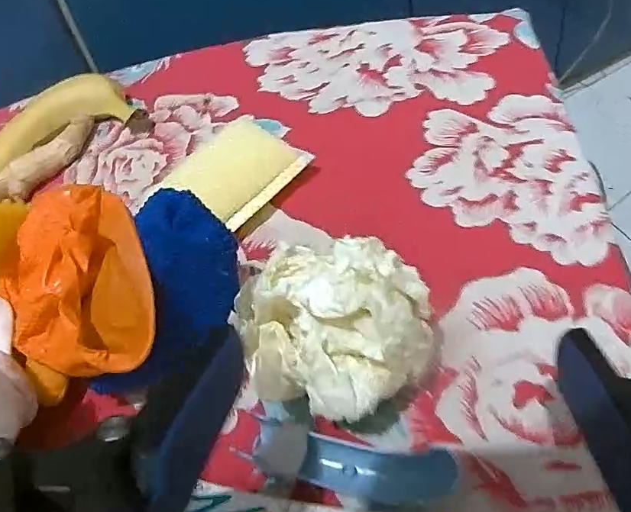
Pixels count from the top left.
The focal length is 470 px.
Need the closer of the orange bag near (x=85, y=282) and the light blue mask near (x=360, y=465) to the camera. Answer: light blue mask
If you measured from the camera, how much farther would pixel (x=347, y=177) be than the blue pom-pom near (x=192, y=267)? I need it in inches. No need to be exact. Digits only. Answer: 3
What's the distance between the orange bag near (x=85, y=282) and the crumpled cream tissue wad near (x=344, y=320)? I need it in inches. No need to be exact. Digits only. Answer: 4
Estimate the true distance between the light blue mask near (x=360, y=465) and the blue pom-pom near (x=192, y=267). I need it in inches. No need to be exact. Digits only. Answer: 3
What depth would a depth sensor at the camera report for the crumpled cream tissue wad near (x=344, y=320)? I need it in inches. No need to be exact. Digits only. Answer: 5
